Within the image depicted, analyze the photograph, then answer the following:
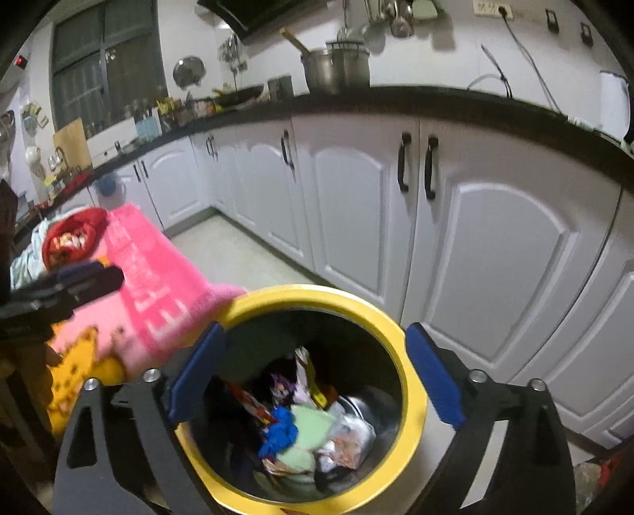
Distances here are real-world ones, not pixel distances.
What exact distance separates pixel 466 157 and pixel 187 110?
218.8 cm

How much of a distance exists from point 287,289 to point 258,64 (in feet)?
5.907

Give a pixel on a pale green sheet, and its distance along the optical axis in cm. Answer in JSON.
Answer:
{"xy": [313, 430], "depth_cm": 31.1}

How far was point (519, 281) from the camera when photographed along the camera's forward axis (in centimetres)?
33.7

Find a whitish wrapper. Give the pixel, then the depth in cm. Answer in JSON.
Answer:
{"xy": [349, 438], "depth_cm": 23.9}

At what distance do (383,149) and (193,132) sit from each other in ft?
4.693

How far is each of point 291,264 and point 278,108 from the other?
2.465 feet

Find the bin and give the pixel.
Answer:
(412, 380)

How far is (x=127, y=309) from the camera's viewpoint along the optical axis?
0.245 metres

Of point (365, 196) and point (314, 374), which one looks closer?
point (314, 374)

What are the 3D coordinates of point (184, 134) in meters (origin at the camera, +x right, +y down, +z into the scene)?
(-0.924, -0.887, 1.373)

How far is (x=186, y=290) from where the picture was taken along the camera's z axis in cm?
26.7

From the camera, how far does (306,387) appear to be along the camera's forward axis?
34.2 centimetres

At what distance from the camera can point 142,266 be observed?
0.324 metres

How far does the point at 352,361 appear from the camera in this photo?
31.3 centimetres

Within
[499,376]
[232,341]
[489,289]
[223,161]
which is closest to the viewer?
[232,341]

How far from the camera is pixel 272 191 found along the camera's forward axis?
90.7 centimetres

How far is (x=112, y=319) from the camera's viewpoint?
23.2 cm

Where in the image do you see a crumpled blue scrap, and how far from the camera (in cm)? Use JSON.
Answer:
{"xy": [279, 432], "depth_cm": 30.1}

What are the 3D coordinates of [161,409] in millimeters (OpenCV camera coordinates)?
(-58, 56, 65)

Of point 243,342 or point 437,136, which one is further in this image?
point 437,136
